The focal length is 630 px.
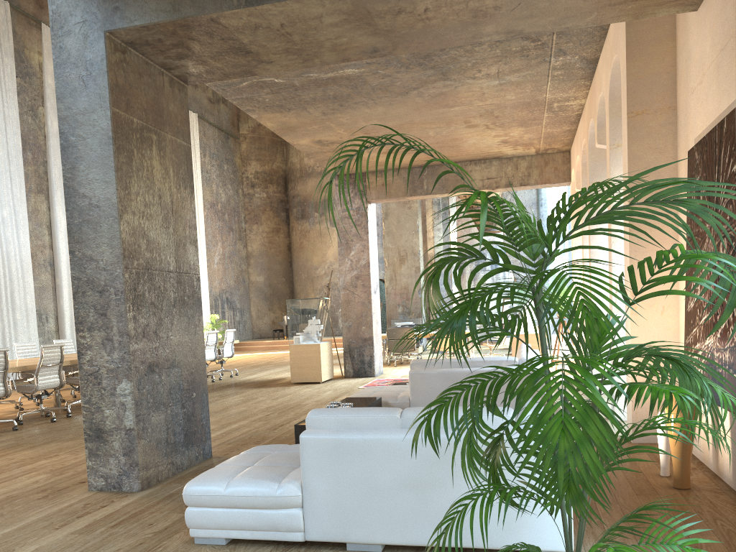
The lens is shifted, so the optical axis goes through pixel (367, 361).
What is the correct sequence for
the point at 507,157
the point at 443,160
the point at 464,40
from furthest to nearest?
the point at 507,157 → the point at 464,40 → the point at 443,160

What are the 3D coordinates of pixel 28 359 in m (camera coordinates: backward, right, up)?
(-10.02, -5.39, 0.04)

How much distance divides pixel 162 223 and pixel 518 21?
10.1 ft

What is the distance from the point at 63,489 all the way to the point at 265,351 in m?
18.9

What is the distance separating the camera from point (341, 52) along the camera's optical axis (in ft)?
16.1

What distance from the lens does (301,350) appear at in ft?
37.4

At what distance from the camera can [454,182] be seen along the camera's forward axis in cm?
1142

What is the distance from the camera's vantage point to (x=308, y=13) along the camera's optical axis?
14.0ft

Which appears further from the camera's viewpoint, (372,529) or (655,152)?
(655,152)

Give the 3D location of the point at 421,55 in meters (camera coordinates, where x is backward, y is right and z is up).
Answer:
(-6.53, 0.55, 3.16)

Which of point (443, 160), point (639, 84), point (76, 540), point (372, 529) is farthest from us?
point (639, 84)

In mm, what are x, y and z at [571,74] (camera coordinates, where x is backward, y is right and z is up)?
(-7268, 2345, 3302)

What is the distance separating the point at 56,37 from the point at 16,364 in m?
5.31

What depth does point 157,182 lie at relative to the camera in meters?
4.96

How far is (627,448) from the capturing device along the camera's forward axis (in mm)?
2065

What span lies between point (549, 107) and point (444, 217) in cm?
1098

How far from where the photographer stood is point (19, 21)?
14962 mm

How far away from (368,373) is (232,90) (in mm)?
6084

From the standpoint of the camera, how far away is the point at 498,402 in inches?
247

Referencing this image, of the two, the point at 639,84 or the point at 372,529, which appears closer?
the point at 372,529

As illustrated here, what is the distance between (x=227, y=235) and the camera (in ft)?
82.9

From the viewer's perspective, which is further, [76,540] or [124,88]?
[124,88]

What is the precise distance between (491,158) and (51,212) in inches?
435
